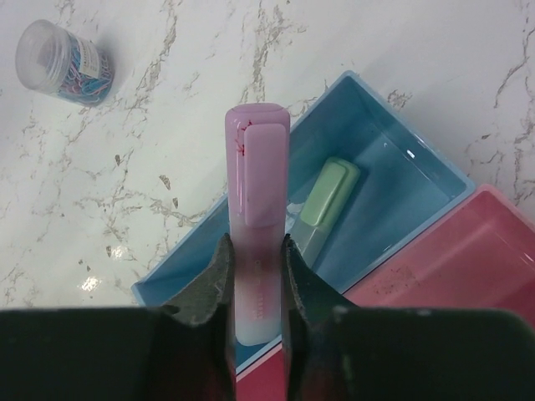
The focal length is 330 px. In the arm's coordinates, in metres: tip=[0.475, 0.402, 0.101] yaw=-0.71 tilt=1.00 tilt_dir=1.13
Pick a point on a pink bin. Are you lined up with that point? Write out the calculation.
Pink bin: at (468, 263)
Spot straight below the gripper: (261, 246)
Gap right in the picture ≈ 0.094 m
Gap up in the picture ≈ -0.013 m
Picture right, in the arm's axes = (cos(yaw), sin(yaw)) = (cos(-0.71), sin(-0.71)) = (0.758, -0.652)
Picture up, in the arm's axes = (-sin(yaw), cos(yaw)) = (0.652, 0.758)
Move = gap right × picture right + gap up × picture up = 0.094 × (0.758, -0.652) + (-0.013) × (0.652, 0.758) = (0.063, -0.071) m
Goal = tip + move = (0.475, 0.402) + (0.063, -0.071) = (0.538, 0.331) m
Length of the move = √(0.063² + (-0.071)²) = 0.095 m
Lined up (within 0.02 m)? 0.095 ≥ 0.02, so no
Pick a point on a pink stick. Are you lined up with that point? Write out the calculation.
Pink stick: at (257, 175)
Spot straight below the gripper: (261, 246)
Gap right in the picture ≈ 0.013 m
Gap up in the picture ≈ 0.027 m
Picture right, in the arm's axes = (cos(yaw), sin(yaw)) = (cos(-0.71), sin(-0.71)) = (0.758, -0.652)
Picture up, in the arm's axes = (-sin(yaw), cos(yaw)) = (0.652, 0.758)
Move = gap right × picture right + gap up × picture up = 0.013 × (0.758, -0.652) + 0.027 × (0.652, 0.758) = (0.027, 0.012) m
Goal = tip + move = (0.475, 0.402) + (0.027, 0.012) = (0.502, 0.414) m
Length of the move = √(0.027² + 0.012²) = 0.030 m
Lined up (within 0.02 m)? 0.030 ≥ 0.02, so no
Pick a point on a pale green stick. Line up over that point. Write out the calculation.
Pale green stick: at (328, 195)
Spot straight below the gripper: (261, 246)
Gap right in the picture ≈ 0.018 m
Gap up in the picture ≈ 0.028 m
Picture right, in the arm's axes = (cos(yaw), sin(yaw)) = (cos(-0.71), sin(-0.71)) = (0.758, -0.652)
Picture up, in the arm's axes = (-sin(yaw), cos(yaw)) = (0.652, 0.758)
Move = gap right × picture right + gap up × picture up = 0.018 × (0.758, -0.652) + 0.028 × (0.652, 0.758) = (0.032, 0.009) m
Goal = tip + move = (0.475, 0.402) + (0.032, 0.009) = (0.507, 0.411) m
Length of the move = √(0.032² + 0.009²) = 0.033 m
Already lined up (within 0.02 m)? 0.033 ≥ 0.02, so no
